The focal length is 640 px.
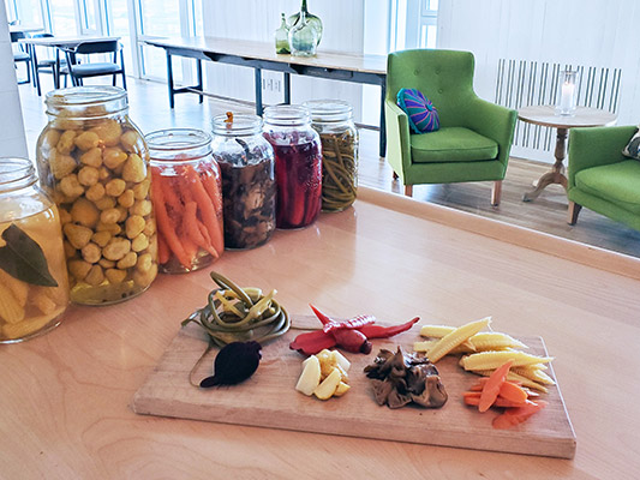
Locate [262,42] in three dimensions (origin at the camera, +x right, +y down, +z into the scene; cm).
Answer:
(-59, -204, 664)

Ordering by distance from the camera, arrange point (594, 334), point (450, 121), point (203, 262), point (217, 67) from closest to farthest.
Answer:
point (594, 334) < point (203, 262) < point (450, 121) < point (217, 67)

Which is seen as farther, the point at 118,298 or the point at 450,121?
the point at 450,121

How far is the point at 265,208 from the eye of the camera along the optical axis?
1096mm

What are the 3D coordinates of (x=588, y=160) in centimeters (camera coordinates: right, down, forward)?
(145, -43, 347)

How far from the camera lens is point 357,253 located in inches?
43.5

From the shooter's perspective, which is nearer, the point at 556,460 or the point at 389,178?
the point at 556,460

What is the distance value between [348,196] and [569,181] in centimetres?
264

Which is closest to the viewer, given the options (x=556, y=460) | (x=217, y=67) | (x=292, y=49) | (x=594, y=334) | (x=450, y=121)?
(x=556, y=460)

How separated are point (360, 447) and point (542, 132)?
4.48 meters

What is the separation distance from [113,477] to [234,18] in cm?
714

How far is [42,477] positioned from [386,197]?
88 centimetres

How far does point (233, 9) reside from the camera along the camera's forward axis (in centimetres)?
717

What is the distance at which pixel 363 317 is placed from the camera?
0.84 meters

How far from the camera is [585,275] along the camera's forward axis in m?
1.03

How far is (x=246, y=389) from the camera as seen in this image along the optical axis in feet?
2.38

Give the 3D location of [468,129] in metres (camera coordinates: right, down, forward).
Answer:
(0.96, -0.72, 4.15)

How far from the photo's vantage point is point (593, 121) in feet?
12.4

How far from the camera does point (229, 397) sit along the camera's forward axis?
0.71 m

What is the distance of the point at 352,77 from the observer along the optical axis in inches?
188

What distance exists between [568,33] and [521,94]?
21.5 inches

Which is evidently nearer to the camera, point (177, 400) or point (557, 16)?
point (177, 400)

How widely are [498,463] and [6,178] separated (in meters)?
0.65
